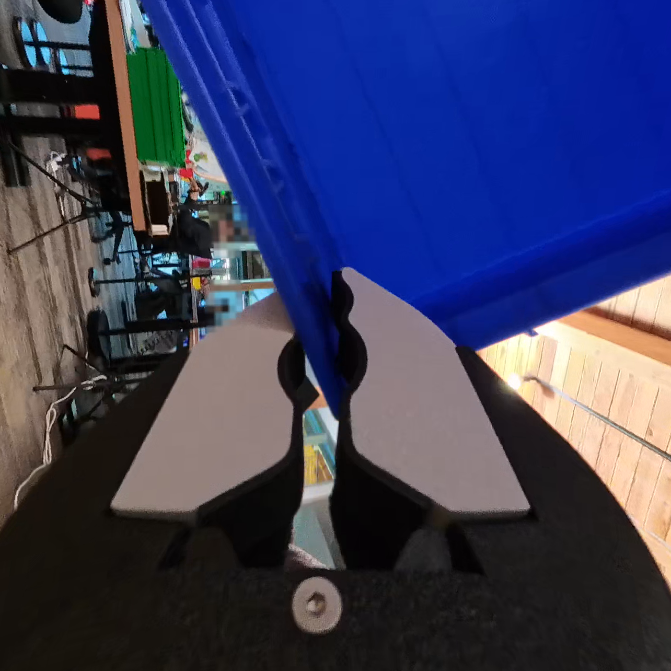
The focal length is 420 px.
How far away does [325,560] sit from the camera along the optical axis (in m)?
3.86

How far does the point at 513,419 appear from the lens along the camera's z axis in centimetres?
8.0

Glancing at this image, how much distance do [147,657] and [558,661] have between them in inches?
1.72

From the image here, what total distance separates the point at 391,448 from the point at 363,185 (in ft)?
0.46

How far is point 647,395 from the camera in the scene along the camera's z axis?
2702mm

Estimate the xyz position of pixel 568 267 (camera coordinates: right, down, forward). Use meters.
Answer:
(0.083, -0.025, 0.153)

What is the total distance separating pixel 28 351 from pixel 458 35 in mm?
2465

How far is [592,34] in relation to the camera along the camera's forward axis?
6.81 inches

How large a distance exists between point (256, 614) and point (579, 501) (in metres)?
0.05

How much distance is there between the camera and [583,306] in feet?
0.48

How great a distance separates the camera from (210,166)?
2.03 m

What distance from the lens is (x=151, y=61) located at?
1067mm

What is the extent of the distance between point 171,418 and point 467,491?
53 millimetres

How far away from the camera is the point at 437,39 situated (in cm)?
17.3

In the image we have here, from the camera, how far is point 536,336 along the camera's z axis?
347.2 cm

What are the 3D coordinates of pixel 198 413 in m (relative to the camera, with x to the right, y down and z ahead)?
(-0.026, 0.014, 0.079)

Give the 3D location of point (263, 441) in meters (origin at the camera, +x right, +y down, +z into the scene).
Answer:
(-0.013, 0.018, 0.074)
